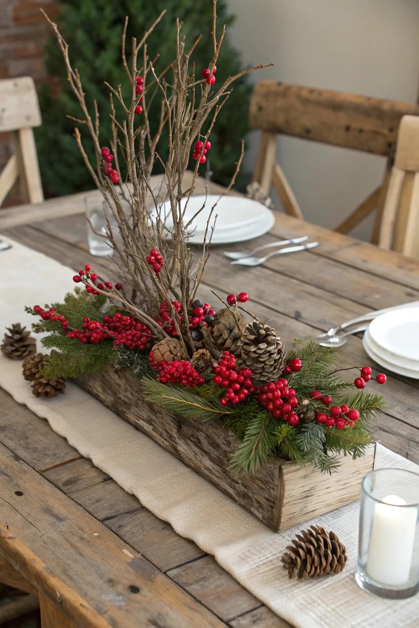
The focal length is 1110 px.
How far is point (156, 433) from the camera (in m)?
1.423
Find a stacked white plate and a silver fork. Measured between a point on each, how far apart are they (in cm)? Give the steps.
Stacked white plate: at (226, 221), depth: about 222.8 cm
Silver fork: at (271, 255), depth: about 208.5 cm
Gap across the image: about 11.1 cm
Depth gap = 222.8 - 208.5 = 14.3 cm
Straight-line distance = sqrt(gap across the image^2 + depth gap^2) = sqrt(11.1^2 + 14.3^2) = 18.1 cm
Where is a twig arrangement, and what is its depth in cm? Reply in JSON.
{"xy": [138, 168], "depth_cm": 159.3}
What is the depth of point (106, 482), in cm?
135.4
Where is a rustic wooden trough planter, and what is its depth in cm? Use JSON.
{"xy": [214, 449], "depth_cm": 131.9}
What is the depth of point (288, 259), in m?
2.087
